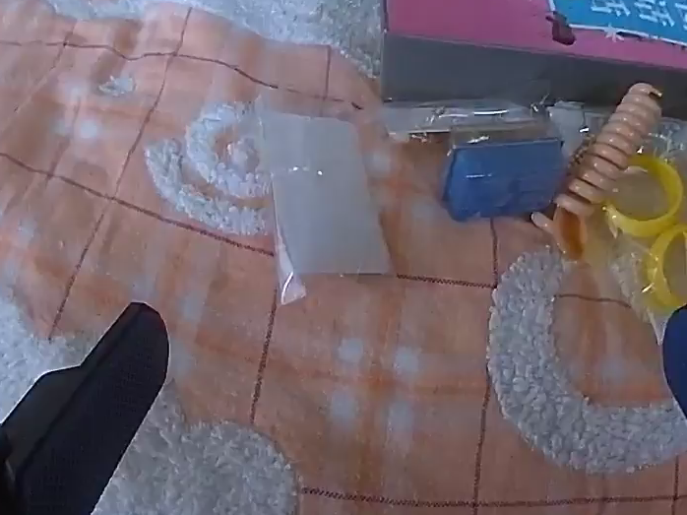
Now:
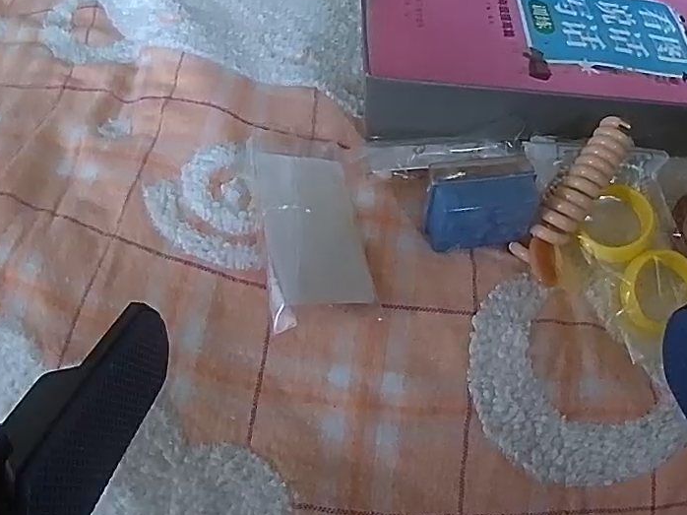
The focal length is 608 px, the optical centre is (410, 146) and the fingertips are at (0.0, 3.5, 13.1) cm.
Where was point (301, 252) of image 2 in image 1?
[312, 218]
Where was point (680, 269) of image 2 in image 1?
out of view
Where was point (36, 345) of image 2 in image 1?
[27, 314]
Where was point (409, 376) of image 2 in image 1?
[425, 353]
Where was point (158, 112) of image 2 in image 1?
[163, 69]
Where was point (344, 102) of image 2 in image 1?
[359, 62]
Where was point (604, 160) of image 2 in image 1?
[633, 129]
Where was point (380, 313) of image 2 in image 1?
[395, 284]
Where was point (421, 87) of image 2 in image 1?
[441, 45]
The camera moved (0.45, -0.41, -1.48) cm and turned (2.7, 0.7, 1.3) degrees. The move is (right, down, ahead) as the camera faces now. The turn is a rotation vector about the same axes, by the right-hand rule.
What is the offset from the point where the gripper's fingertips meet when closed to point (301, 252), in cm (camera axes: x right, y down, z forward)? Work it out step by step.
Match in image 1: (312, 218)
Lens distortion: small
Corrected for the turn = (312, 218) rotated by (-2.7, -0.7, -1.3) degrees = (306, 250)
Disparity in x = 306 - 301 = 5 px, too small to triangulate
Depth ≈ 23.8 cm
Right of the camera = (x - centre x) · depth / focal length = (301 - 410) · 23.8 / 608 = -4.3 cm
Down from the camera = (y - centre y) · depth / focal length = (252 - 146) · 23.8 / 608 = 4.1 cm
Offset = (right, down, depth) - fingertips = (-4.3, 4.1, 23.8) - (0.0, 3.5, 13.1) = (-4.3, 0.6, 10.7) cm
Is that point where the fingertips would close? no
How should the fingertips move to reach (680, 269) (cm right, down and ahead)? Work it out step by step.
Match in image 1: out of view, so can't triangulate
Depth ≈ 24.4 cm
Right of the camera ≈ 11.8 cm
Down from the camera ≈ 5.4 cm
Offset = (right, down, depth) - fingertips = (11.8, 5.4, 24.4) - (0.0, 3.5, 13.1) = (11.8, 1.9, 11.3) cm
Is that point where the fingertips would close? no
